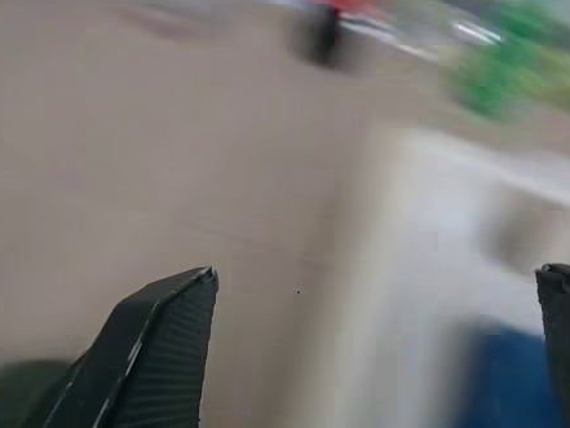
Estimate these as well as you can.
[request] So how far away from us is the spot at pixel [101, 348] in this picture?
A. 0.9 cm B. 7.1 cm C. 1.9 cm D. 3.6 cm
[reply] B
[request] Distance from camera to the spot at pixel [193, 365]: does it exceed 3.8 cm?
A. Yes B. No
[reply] A
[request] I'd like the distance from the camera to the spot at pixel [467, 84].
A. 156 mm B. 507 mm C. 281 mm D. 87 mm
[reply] B
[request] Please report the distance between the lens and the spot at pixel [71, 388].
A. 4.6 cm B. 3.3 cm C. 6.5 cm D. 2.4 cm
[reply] C
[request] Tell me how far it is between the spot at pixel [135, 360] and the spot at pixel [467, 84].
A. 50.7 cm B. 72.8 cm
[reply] A
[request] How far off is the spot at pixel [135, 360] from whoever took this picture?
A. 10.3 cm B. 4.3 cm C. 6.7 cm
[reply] C
